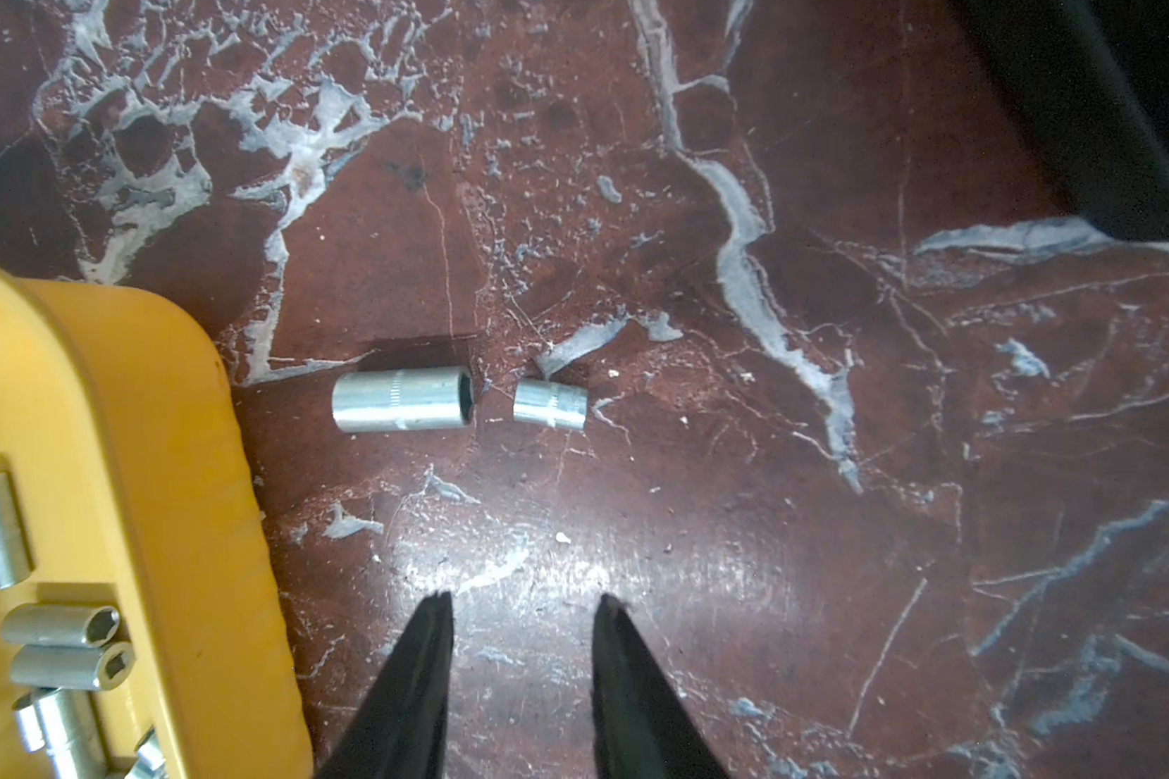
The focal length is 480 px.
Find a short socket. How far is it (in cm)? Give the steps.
Location: (551, 406)
Opposite edges: (513, 397), (587, 410)
Span in pixels = √((587 - 513)² + (410 - 397)²) = 75 px
Actual span ≈ 2.5 cm
Distance = focal length · actual span / span in pixels = 480 · 2.5 / 75 = 16.0 cm
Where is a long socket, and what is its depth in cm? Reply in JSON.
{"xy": [402, 399], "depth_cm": 16.1}
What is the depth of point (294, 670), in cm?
20.4
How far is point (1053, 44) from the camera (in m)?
0.113
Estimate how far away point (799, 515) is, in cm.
16.2
